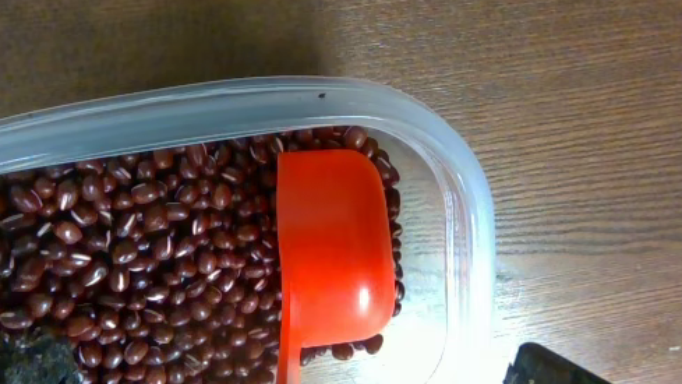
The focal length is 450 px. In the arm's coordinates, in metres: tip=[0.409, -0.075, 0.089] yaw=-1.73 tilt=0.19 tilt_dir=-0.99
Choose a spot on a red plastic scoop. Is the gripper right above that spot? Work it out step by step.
Red plastic scoop: pixel (334, 233)
Where the gripper would land: (274, 258)
Offset right in the image ≈ 0.015 m
Offset up in the image ≈ 0.016 m
Image right, in the arm's axes = (cos(yaw), sin(yaw)) = (cos(-1.73), sin(-1.73)) = (-0.159, -0.987)
Image up, in the arm's axes = (-sin(yaw), cos(yaw)) = (0.987, -0.159)
Move = offset right × image right + offset up × image up = 0.015 × (-0.159, -0.987) + 0.016 × (0.987, -0.159) = (0.013, -0.017) m
Target = tip + move = (0.409, -0.075) + (0.013, -0.017) = (0.422, -0.092) m
Length of the move = √(0.013² + (-0.017)²) = 0.021 m
Lined up (within 0.02 m)? 0.021 ≥ 0.02, so no
